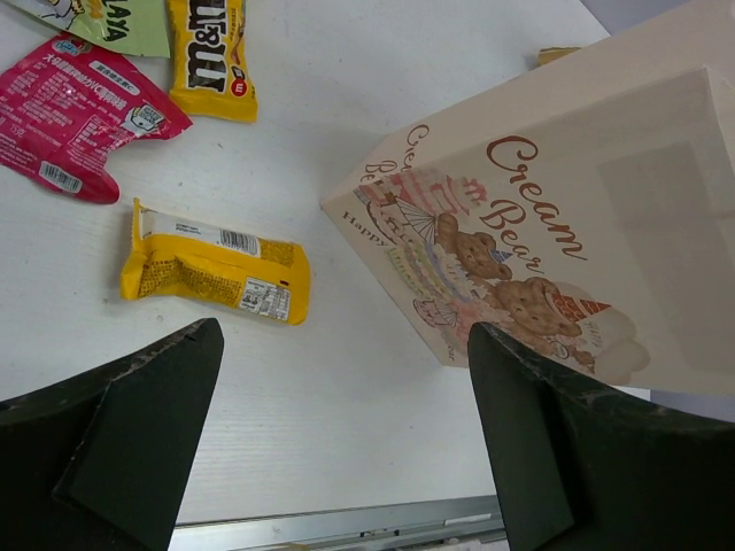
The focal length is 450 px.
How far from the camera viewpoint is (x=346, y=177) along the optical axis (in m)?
0.396

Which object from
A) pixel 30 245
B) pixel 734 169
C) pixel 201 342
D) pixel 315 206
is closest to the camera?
pixel 201 342

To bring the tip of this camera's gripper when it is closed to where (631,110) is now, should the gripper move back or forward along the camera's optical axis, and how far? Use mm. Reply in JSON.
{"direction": "forward", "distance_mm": 39}

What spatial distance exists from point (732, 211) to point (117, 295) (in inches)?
13.01

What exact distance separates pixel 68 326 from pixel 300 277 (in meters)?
0.155

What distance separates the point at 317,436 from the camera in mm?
366

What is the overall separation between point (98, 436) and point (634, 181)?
0.749 feet

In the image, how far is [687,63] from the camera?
0.176 m

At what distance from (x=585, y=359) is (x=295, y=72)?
1.042 feet

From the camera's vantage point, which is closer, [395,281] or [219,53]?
[219,53]

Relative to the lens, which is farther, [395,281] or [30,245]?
[395,281]

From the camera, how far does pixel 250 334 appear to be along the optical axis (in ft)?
1.110

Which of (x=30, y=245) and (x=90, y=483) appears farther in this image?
(x=30, y=245)

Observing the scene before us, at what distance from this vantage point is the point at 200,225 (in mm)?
305

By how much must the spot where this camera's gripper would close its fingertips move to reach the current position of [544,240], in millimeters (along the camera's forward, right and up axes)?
(114, 114, 40)

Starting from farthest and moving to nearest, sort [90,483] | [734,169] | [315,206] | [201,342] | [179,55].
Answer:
1. [315,206]
2. [179,55]
3. [734,169]
4. [201,342]
5. [90,483]

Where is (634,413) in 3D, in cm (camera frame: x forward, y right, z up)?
(7.2, 4.4, -2.1)

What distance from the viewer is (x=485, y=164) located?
0.254 metres

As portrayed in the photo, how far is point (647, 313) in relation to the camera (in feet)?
0.835

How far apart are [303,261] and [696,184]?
251mm

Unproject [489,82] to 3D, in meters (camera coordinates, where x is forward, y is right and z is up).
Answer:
(0.531, 0.155, 0.234)

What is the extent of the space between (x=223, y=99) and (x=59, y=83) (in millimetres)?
99

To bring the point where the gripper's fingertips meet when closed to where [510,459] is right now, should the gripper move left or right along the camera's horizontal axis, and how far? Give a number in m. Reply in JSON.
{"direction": "right", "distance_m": 0.042}

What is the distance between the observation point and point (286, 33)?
1.214 feet

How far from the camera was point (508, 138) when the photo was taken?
0.235 metres

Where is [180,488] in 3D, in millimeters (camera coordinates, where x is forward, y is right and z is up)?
(119, -47, -55)

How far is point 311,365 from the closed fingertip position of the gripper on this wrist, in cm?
22.7
